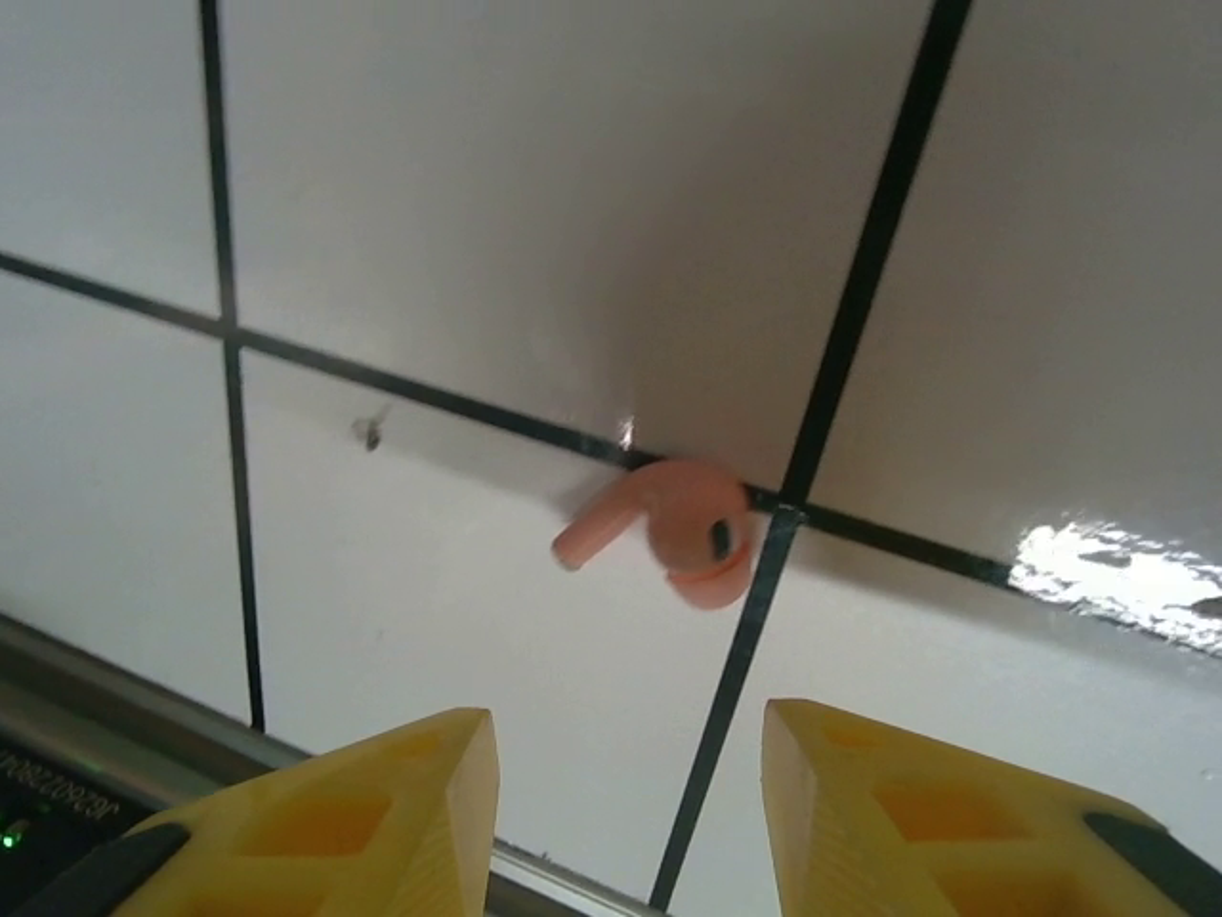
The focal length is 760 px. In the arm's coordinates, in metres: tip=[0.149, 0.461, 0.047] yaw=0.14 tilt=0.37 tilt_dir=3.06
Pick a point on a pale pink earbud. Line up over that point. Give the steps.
Pale pink earbud: at (694, 501)
Going straight down, the gripper lands at: (698, 606)
Error right in the picture ≈ 0.001 m
Error up in the picture ≈ 0.023 m
Picture right, in the arm's axes = (cos(yaw), sin(yaw)) = (cos(0.14), sin(0.14)) = (0.990, 0.140)
Picture up, in the arm's axes = (-sin(yaw), cos(yaw)) = (-0.140, 0.990)
Move = error right · picture right + error up · picture up = 0.001 · (0.990, 0.140) + 0.023 · (-0.140, 0.990) = (-0.002, 0.023) m
Target = tip + move = (0.149, 0.461) + (-0.002, 0.023) = (0.147, 0.484) m
Length of the move = √((-0.002)² + 0.023²) = 0.023 m
Lined up to begin with (within 0.02 m)? 0.023 ≥ 0.02, so no
